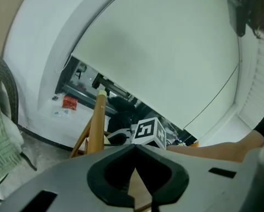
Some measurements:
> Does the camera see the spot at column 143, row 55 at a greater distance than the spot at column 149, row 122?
yes
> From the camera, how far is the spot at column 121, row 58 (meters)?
Maybe 0.513 m.
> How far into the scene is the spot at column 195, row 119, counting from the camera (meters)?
The depth is 1.257 m.
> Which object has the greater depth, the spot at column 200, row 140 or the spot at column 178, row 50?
The spot at column 200, row 140 lies farther out.
